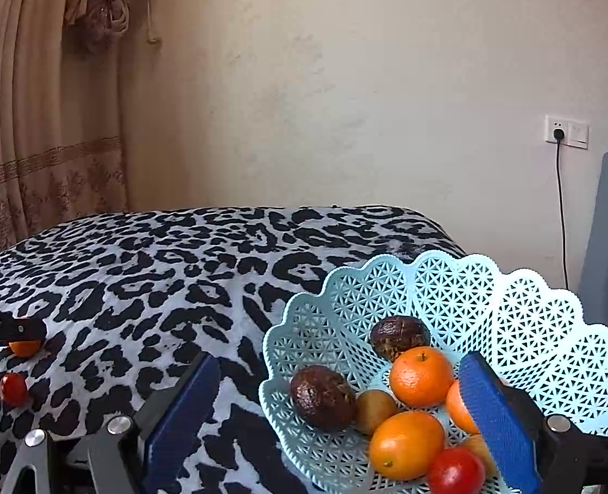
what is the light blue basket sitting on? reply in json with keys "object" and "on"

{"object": "light blue basket", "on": "leopard print bedding"}

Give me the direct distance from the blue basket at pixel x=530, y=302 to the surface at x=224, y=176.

1027 millimetres

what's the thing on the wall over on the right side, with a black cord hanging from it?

a power outlet

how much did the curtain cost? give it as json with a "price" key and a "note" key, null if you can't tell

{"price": null, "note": "can't tell the price from the photo"}

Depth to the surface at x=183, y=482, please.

143 millimetres

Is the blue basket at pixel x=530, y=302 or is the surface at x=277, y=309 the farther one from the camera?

The surface at x=277, y=309

